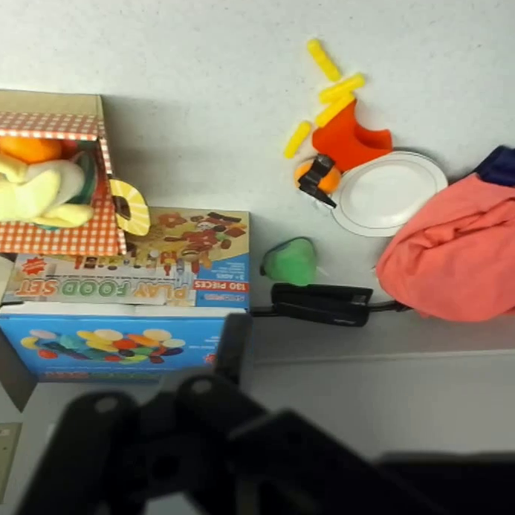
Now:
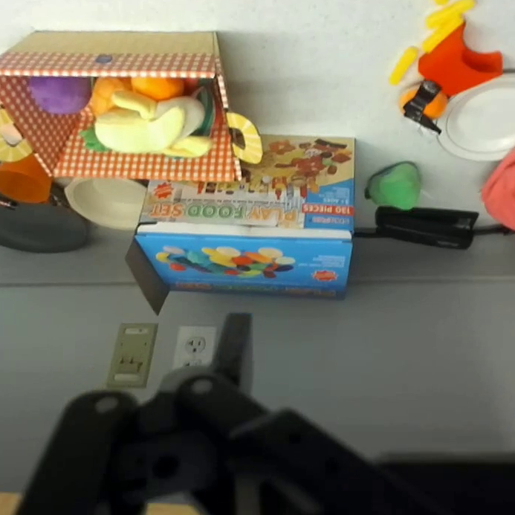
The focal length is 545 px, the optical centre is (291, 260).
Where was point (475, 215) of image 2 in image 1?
[369, 291]
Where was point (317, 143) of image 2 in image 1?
[210, 217]
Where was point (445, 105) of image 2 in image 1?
[339, 180]
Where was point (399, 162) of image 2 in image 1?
[295, 237]
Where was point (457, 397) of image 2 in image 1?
hidden
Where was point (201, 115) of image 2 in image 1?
[80, 181]
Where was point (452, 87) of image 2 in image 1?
[345, 162]
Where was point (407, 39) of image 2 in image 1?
[301, 113]
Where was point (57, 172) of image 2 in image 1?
out of view
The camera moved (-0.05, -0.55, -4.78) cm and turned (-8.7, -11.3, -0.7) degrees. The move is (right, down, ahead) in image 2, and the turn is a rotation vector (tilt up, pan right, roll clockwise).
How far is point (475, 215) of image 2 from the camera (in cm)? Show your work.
Same point in image 1: (369, 291)
Lens distortion: small
Corrected for the turn = (369, 291) rotated by (8.7, 11.3, 0.7) degrees = (484, 209)
Parallax in x = 484 - 475 = 9 px, too small to triangulate
Depth by eye ≈ 90.8 cm
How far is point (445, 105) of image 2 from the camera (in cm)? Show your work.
Same point in image 1: (339, 180)
Lens distortion: small
Corrected for the turn = (339, 180) rotated by (8.7, 11.3, 0.7) degrees = (456, 89)
Parallax in y = 89 - 105 = -16 px
Pixels from centre = 89 - 260 = -171 px
Depth = (focal length · move down - pixels from centre · move ahead) / parallax = (545 · (-0.55) - (-171) · (-4.78)) / (-16) = (-299.75 - 817.38) / (-16) = -1117.13 / (-16) = 69.8 cm
